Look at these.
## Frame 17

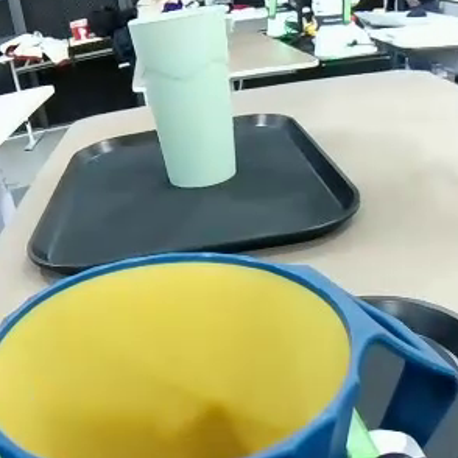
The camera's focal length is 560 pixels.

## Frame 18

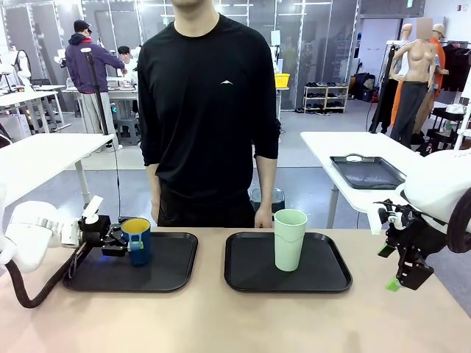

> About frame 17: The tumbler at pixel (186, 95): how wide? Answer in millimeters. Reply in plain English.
The true width of the tumbler at pixel (186, 95) is 77 millimetres.
